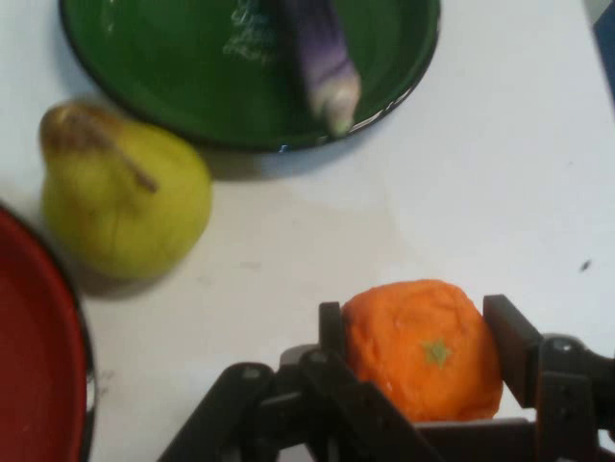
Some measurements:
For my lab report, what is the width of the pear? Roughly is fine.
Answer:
75 mm
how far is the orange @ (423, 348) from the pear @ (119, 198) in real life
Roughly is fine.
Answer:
146 mm
